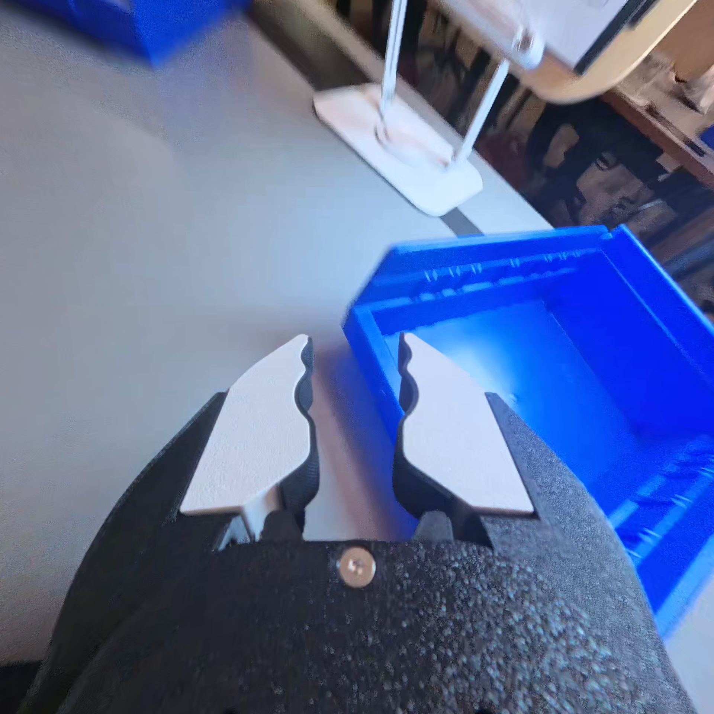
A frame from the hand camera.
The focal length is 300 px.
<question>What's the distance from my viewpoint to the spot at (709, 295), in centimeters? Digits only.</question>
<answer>146</answer>
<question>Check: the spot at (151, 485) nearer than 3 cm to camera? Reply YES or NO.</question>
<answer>NO</answer>
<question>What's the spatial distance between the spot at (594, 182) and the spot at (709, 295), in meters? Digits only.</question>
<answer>0.78</answer>
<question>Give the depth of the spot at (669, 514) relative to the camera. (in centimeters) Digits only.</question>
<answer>19</answer>
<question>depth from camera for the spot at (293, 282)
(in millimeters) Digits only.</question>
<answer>271</answer>
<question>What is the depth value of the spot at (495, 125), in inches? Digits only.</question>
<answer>75</answer>
